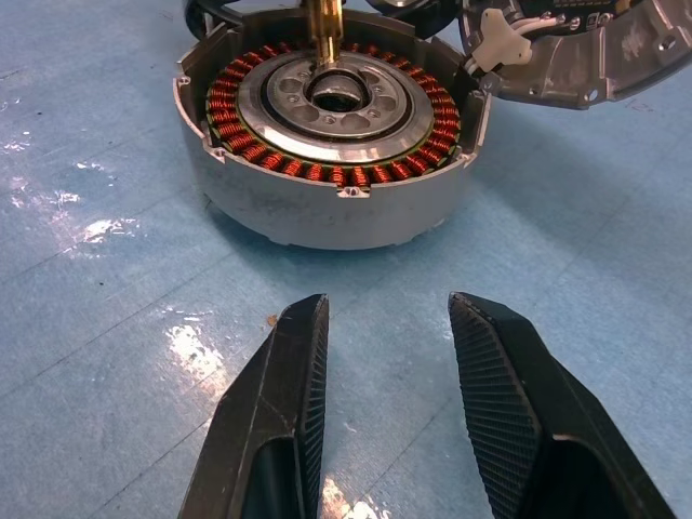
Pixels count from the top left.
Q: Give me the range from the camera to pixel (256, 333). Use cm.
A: 11.7
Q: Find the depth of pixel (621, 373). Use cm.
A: 12.1
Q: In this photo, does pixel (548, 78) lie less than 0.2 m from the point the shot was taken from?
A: yes
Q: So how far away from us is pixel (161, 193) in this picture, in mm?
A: 141
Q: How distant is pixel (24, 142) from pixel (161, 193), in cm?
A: 5.7
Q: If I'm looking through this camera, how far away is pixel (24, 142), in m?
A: 0.149
